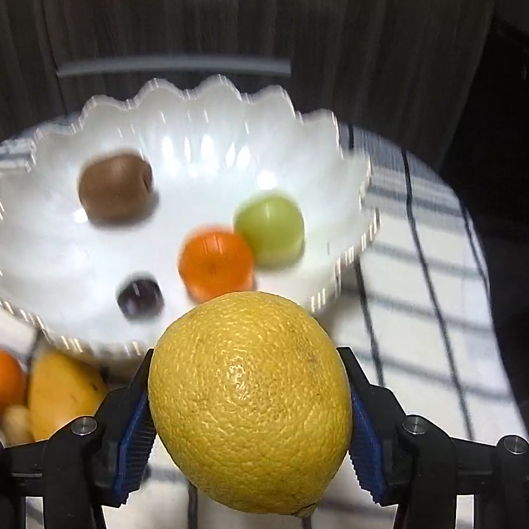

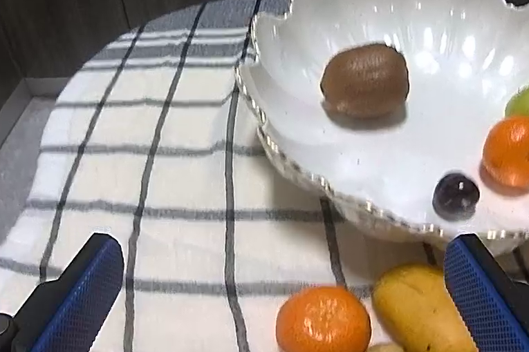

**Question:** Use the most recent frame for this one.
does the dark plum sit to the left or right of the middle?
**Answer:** Right.

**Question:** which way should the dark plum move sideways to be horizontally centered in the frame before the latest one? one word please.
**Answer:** Right.

